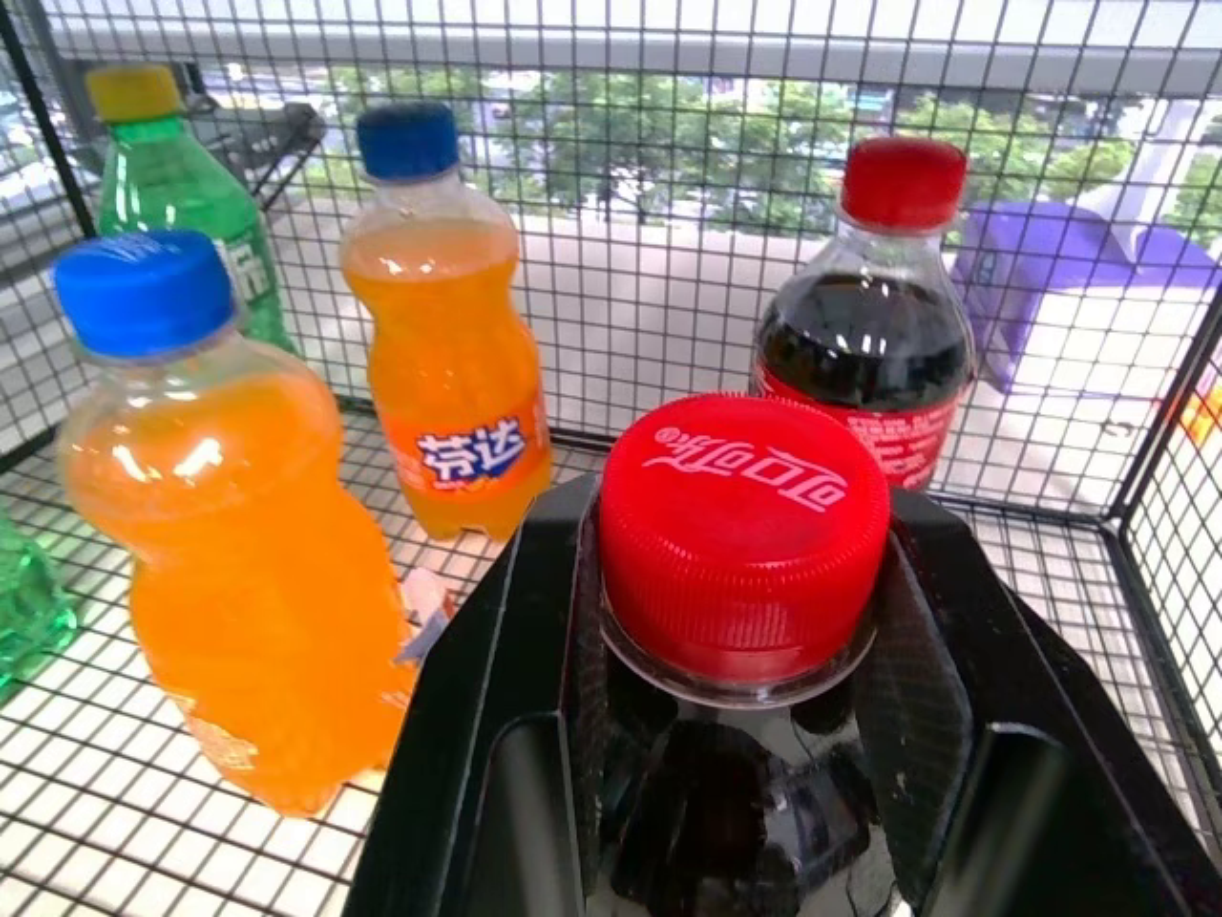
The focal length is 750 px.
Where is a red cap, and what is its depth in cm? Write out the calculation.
Pixel: (745, 507)
Edge pixels: (601, 524), (880, 554)
Size in pixels = sqrt((880 - 601)^2 + (554 - 524)^2) = 281 px
True size: about 2.8 cm
Depth = focal length * true size / size in pixels = 750 * 2.8 / 281 = 7.5 cm
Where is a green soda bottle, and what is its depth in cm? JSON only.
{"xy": [163, 182], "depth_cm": 30.6}
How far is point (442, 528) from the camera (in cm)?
34.7
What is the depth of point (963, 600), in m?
0.068
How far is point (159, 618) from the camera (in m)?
0.192
